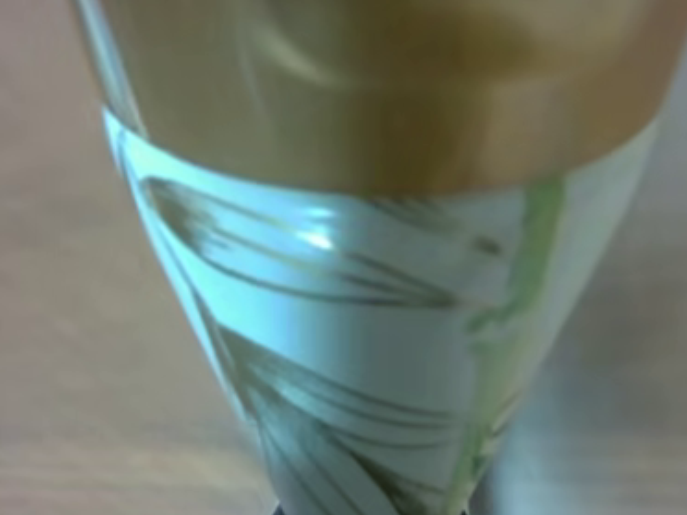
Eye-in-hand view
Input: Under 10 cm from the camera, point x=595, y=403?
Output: no
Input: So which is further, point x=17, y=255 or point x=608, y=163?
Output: Point x=17, y=255 is farther.
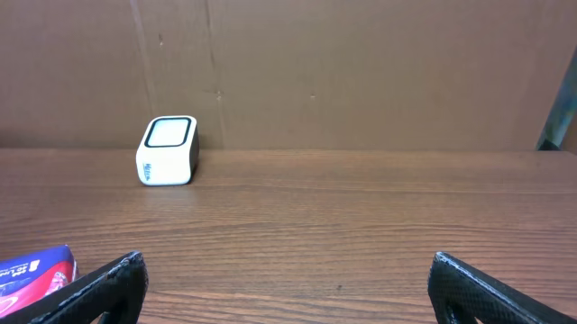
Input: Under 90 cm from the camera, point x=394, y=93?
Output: yes
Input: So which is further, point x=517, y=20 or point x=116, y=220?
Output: Point x=517, y=20 is farther.
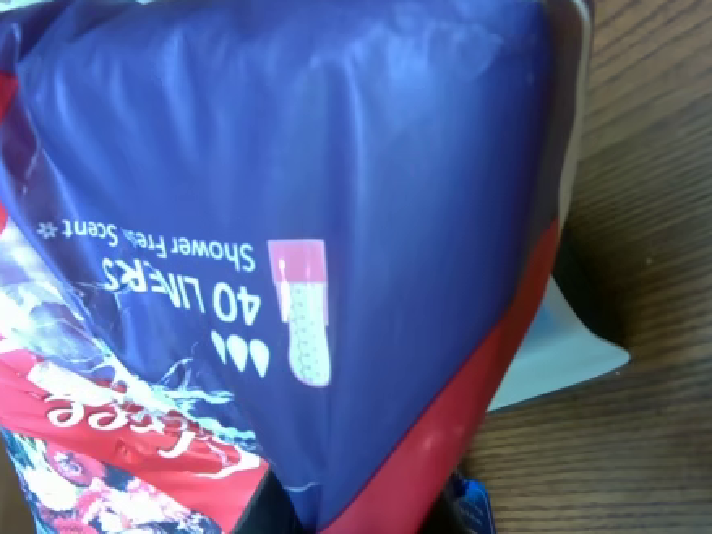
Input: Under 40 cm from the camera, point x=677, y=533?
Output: yes
